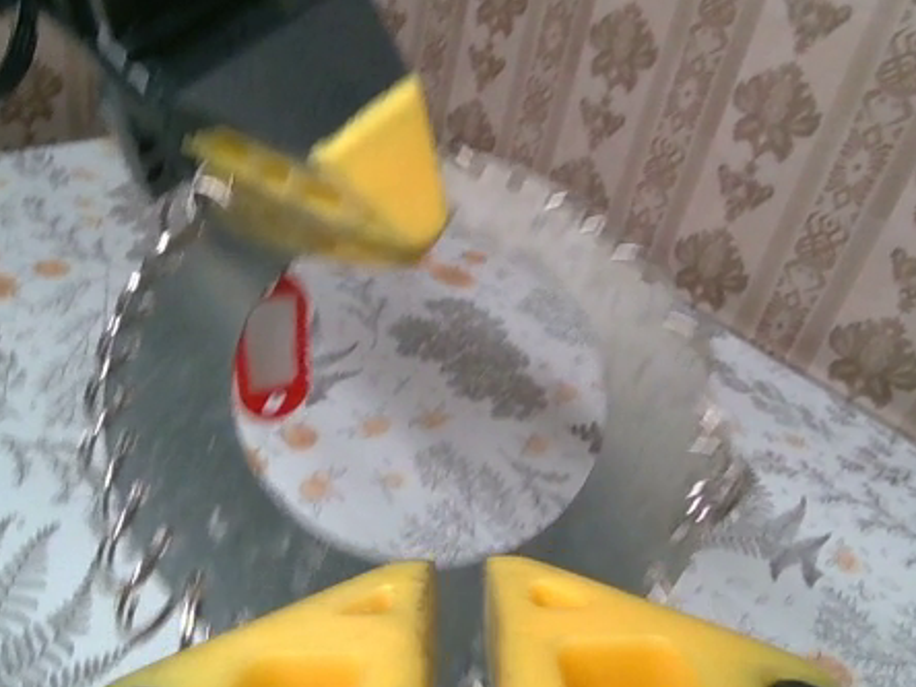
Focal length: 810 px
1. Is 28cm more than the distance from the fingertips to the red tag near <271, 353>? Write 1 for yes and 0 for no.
1
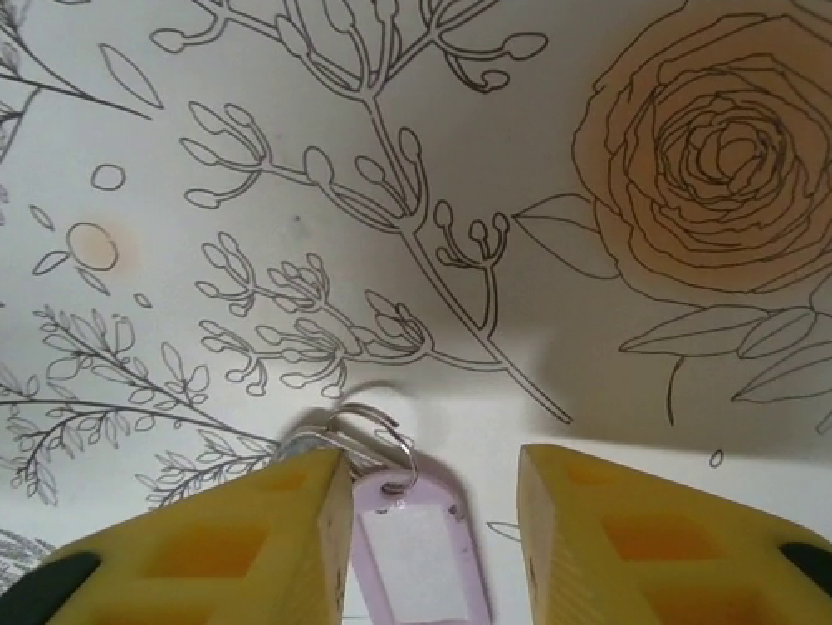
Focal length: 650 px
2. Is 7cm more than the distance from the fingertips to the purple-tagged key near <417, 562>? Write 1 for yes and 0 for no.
1
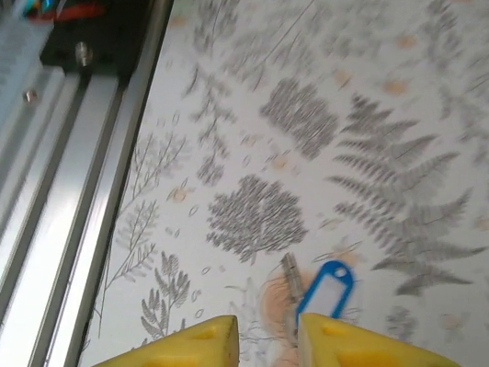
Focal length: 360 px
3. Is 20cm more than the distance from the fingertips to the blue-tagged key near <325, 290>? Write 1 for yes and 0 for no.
1
